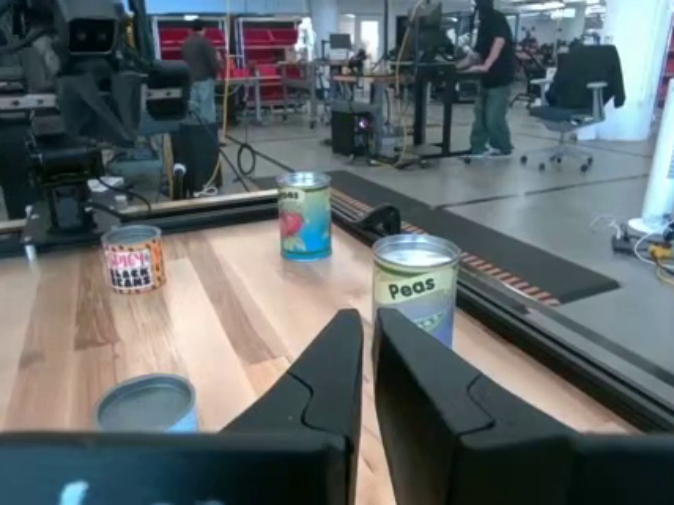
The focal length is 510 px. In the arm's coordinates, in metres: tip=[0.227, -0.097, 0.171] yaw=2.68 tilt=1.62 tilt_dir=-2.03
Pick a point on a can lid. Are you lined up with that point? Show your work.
Can lid: pixel (416, 250)
Where the gripper would land if lowered straight down: below the image
Error right in the image ≈ 0.059 m
Error up in the image ≈ 0.278 m
Image right, in the arm's axes = (cos(yaw), sin(yaw)) = (cos(2.68), sin(2.68)) = (-0.895, 0.445)
Image up, in the arm's axes = (-sin(yaw), cos(yaw)) = (-0.445, -0.895)
Move = error right * image right + error up * image up = 0.059 * (-0.895, 0.445) + 0.278 * (-0.445, -0.895) = (-0.177, -0.223) m
Target = tip + move = (0.227, -0.097) + (-0.177, -0.223) = (0.050, -0.320) m
Distance to move = sqrt((-0.177)^2 + (-0.223)^2) = 0.285 m
Lined up (within 0.02 m)? 0.285 >= 0.02, so no
